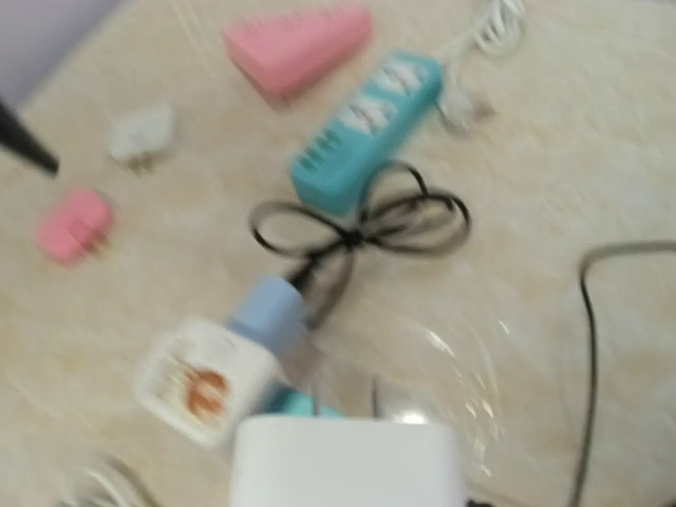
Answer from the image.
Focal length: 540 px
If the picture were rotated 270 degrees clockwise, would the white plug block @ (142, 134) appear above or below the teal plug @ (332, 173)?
Below
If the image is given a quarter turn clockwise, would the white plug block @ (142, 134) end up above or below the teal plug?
Above
